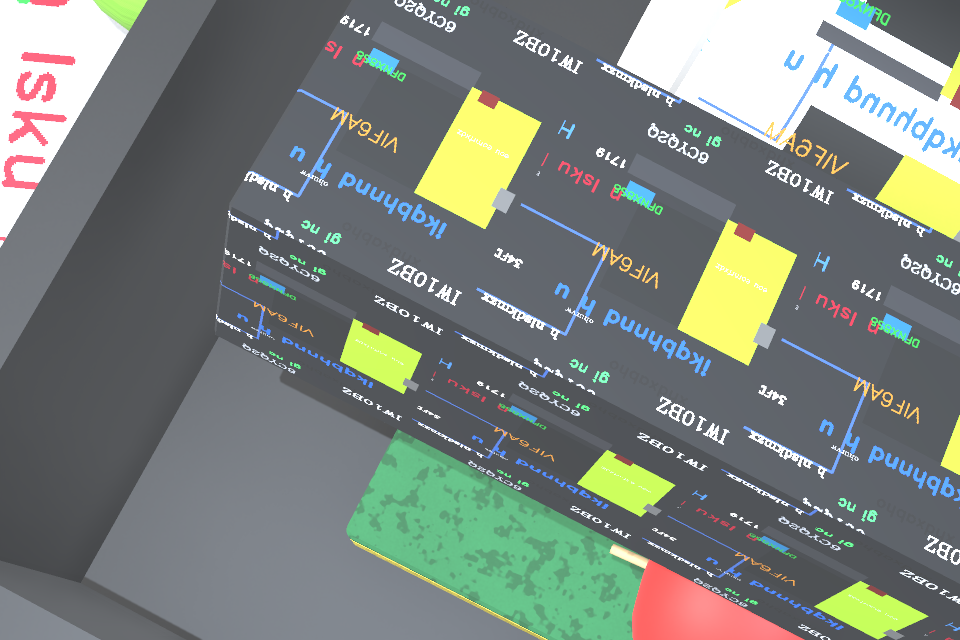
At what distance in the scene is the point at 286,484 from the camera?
1.715 ft

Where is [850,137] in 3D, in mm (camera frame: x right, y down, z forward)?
(92, -45, 439)

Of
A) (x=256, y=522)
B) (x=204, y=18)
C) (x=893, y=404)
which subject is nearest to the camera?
(x=893, y=404)

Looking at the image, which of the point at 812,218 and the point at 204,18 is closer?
the point at 812,218

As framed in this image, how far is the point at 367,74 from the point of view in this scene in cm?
33.6

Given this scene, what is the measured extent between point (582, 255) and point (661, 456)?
0.133 ft

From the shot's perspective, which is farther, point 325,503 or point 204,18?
point 325,503

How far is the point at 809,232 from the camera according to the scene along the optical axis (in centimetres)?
34.1

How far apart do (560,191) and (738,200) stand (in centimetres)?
3.5

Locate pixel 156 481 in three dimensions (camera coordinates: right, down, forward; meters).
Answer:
(-0.095, 0.048, 0.523)

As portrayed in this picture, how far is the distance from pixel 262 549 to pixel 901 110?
0.726 feet

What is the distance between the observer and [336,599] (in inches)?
20.32

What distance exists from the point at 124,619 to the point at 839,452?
0.209 m

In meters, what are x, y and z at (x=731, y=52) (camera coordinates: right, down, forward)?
(0.062, -0.066, 0.436)

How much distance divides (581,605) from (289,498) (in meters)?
0.094

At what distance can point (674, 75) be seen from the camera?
17.49 inches

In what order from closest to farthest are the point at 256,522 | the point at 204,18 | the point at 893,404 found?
the point at 893,404, the point at 204,18, the point at 256,522

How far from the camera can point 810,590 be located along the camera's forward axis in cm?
35.8

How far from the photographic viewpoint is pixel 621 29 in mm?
553

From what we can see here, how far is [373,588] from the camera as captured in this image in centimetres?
51.7

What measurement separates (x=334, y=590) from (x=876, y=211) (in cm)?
23.2

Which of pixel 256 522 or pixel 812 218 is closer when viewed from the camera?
pixel 812 218

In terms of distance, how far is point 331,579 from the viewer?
0.517 metres
